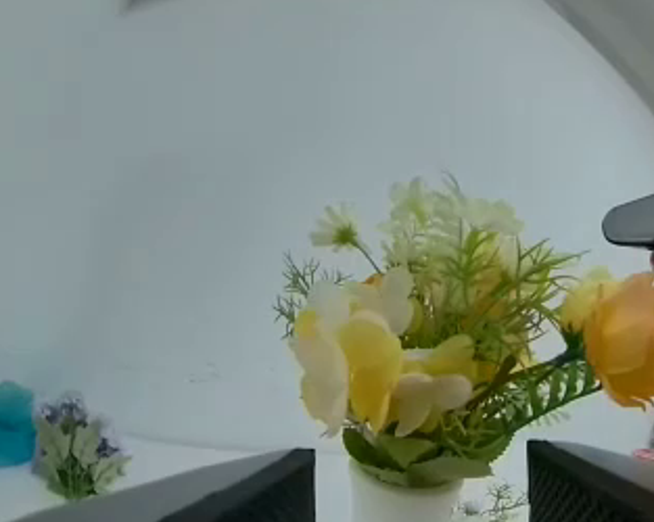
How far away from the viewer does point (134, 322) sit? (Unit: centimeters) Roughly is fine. 55
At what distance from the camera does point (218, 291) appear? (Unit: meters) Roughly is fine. 0.58
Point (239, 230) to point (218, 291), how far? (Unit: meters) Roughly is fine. 0.12
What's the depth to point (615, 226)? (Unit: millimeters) 160
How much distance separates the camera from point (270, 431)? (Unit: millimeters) 565
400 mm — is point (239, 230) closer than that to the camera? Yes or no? no
